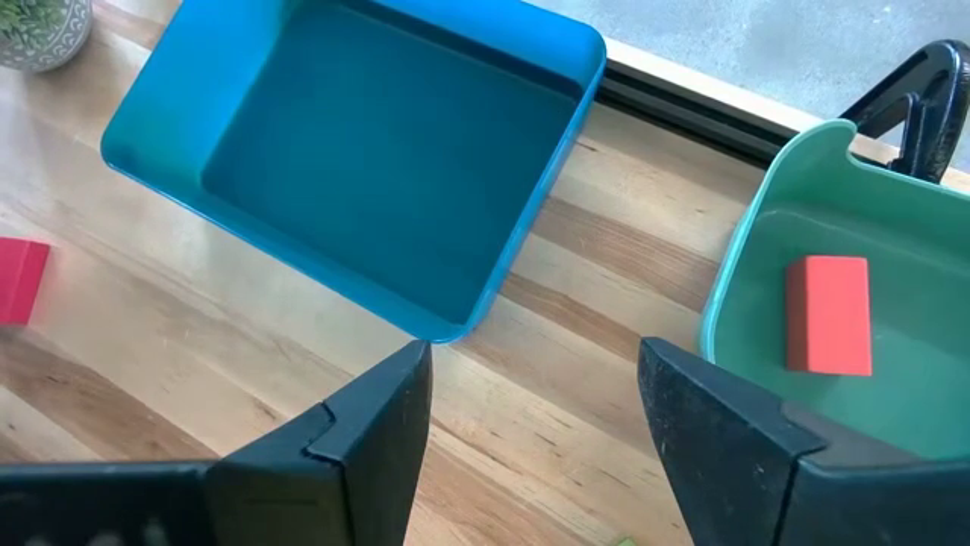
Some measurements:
[request] Which is the shorter reach from the fingertips, the teal bin at (840, 207) or the red bar block at (826, 279)? Answer in a sentence.
[reply] Of the teal bin at (840, 207) and the red bar block at (826, 279), the manipulator's fingertips sit nearer to the red bar block.
